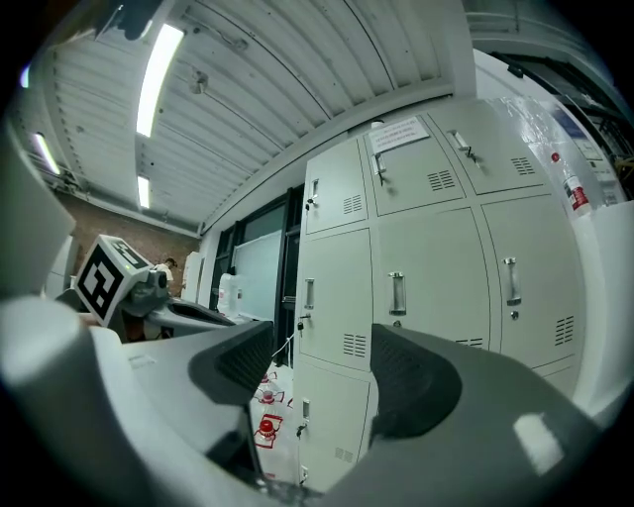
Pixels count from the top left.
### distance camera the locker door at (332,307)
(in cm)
Its depth is about 44.9cm.

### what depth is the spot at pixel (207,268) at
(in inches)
I'd say 122.5in.

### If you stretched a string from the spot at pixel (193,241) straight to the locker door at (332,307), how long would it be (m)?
My estimate is 4.970m.

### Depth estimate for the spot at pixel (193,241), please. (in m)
Depth: 3.670m.

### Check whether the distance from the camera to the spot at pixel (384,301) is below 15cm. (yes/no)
No

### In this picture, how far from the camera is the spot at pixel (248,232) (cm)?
It's roughly 283.2cm from the lens.

